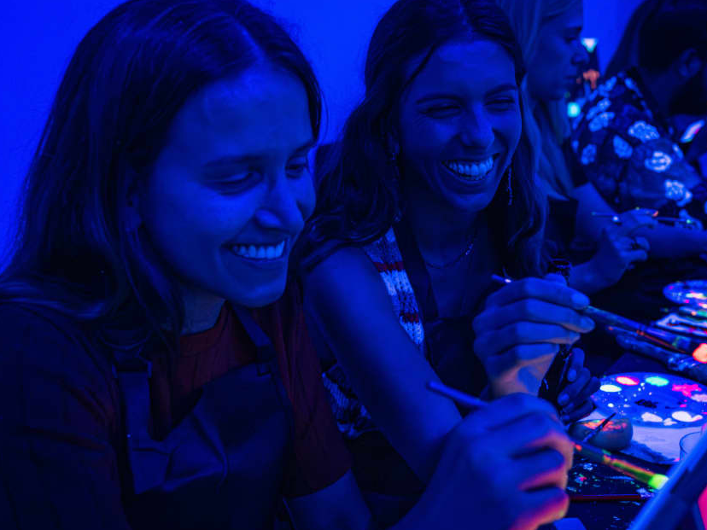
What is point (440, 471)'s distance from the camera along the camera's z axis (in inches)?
28.3

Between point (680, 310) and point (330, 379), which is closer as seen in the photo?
point (330, 379)

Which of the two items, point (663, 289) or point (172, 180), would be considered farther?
point (663, 289)

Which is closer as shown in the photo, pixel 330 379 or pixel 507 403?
pixel 507 403

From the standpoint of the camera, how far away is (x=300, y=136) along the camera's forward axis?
0.88 metres

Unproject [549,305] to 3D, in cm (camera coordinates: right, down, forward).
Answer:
(25, 5, 96)

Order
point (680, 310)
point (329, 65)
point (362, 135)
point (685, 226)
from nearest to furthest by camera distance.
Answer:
point (362, 135)
point (680, 310)
point (685, 226)
point (329, 65)

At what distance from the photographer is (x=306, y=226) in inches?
53.4

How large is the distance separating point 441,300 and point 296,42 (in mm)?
605

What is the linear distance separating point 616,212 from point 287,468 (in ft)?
5.98

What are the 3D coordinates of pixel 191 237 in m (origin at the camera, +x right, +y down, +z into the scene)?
(-0.17, -0.03, 0.84)

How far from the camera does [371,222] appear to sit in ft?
4.43

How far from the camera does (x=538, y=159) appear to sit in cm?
213

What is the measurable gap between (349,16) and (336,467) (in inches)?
108

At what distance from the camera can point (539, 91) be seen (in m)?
2.29

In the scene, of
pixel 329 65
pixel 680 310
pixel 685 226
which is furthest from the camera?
pixel 329 65

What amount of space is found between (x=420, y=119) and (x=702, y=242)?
1.37 meters

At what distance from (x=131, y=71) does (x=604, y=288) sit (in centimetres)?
148

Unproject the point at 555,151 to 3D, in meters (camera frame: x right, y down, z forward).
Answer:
(0.63, -0.35, 2.36)

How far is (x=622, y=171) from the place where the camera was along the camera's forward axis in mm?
2547

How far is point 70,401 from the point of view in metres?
0.79

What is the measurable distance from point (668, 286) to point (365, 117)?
1.13m

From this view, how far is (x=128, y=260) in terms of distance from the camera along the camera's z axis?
867 millimetres
